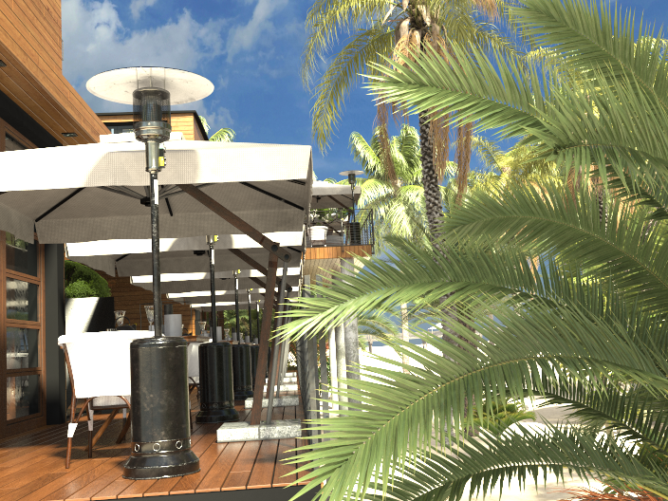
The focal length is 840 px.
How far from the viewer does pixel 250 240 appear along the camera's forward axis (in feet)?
28.1

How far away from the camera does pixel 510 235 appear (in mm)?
5101

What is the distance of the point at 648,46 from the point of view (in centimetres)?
429

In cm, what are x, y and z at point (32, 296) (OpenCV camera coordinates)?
(-299, 46, 849)

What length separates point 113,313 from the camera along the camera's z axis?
34.4 feet

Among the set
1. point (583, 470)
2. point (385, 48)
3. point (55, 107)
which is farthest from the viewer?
point (385, 48)

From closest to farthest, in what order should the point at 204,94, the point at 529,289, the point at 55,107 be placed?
the point at 529,289, the point at 204,94, the point at 55,107

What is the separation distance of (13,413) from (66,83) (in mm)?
3101

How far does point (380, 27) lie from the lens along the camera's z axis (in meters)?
22.4

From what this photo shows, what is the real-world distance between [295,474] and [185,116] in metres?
19.5

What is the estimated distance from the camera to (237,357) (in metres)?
11.1

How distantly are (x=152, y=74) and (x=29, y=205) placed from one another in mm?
2799

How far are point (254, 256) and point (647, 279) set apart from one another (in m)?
7.05

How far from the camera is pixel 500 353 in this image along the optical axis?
2.96 metres

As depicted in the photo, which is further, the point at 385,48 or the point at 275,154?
the point at 385,48

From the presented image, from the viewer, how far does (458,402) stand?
274 cm

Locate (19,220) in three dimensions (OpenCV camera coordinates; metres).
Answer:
(-2.61, -0.25, 7.10)

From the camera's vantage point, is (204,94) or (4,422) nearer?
(204,94)

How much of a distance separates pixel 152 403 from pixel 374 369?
6.68ft

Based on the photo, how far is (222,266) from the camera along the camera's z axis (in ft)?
35.8

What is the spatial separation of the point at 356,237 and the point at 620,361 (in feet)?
65.7

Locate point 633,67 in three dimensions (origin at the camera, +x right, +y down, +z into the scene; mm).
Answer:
(1592, -972, 4406)

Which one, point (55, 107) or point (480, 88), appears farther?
point (55, 107)
